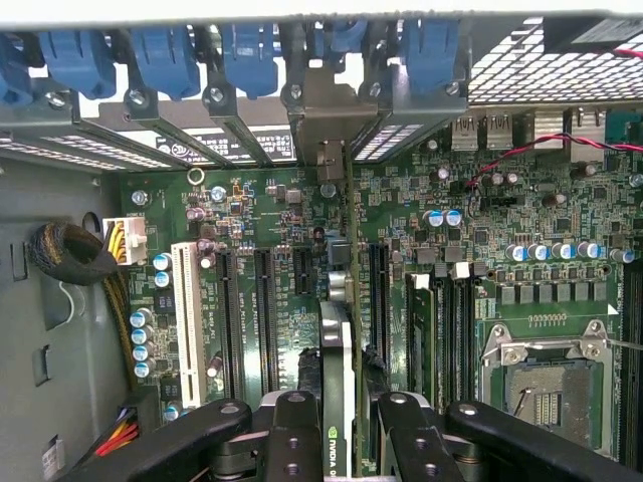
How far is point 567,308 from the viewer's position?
0.724 feet

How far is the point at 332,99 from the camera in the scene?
0.10 metres

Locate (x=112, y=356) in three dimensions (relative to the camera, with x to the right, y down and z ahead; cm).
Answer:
(-10.9, 5.8, 20.5)

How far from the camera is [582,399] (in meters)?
0.22

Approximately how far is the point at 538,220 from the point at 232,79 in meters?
0.19

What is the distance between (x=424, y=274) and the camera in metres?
0.22

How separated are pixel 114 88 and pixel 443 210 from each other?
0.550 feet

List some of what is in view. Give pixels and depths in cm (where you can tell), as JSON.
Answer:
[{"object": "gpu", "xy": [339, 332]}, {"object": "empty processor socket", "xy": [548, 387], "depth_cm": 22.3}, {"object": "motherboard", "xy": [503, 220], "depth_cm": 21.6}]

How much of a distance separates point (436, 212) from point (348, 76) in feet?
0.40

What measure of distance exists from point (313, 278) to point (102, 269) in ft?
0.33

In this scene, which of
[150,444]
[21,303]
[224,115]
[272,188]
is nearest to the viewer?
[150,444]

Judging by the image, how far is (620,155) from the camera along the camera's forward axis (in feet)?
0.71

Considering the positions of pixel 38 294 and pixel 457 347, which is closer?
pixel 38 294

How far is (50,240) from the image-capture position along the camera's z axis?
0.488 ft

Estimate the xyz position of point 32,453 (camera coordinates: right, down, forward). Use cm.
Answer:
(-10.9, 7.9, 14.8)

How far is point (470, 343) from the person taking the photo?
0.717 ft

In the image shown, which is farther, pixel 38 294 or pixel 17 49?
pixel 38 294

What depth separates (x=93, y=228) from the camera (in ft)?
0.66
